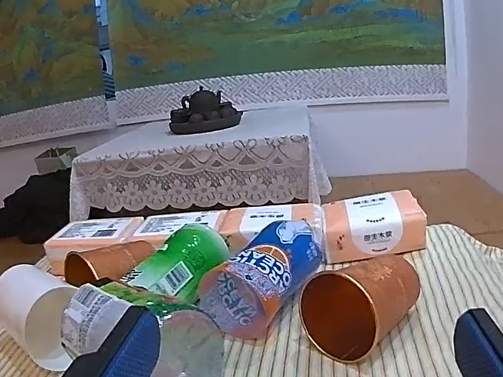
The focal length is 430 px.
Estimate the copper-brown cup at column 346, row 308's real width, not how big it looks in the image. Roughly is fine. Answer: It's about 63 mm across.
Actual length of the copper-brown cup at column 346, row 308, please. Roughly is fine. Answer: I make the copper-brown cup at column 346, row 308 about 97 mm.
